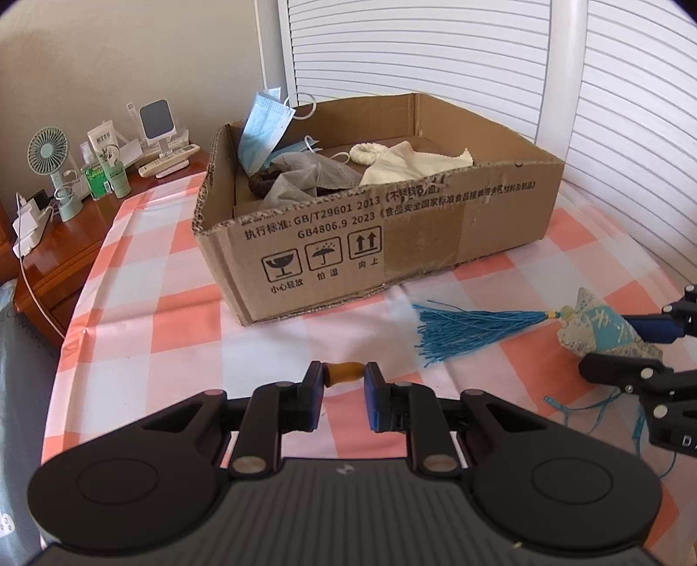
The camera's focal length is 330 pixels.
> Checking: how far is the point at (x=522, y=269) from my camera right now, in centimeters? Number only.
22.2
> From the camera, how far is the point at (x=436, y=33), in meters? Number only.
0.406
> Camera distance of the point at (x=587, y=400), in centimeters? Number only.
14.3
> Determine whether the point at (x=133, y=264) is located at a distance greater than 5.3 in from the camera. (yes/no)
yes
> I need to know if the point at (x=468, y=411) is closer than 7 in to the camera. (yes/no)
yes
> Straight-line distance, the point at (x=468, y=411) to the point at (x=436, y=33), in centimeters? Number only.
58.3
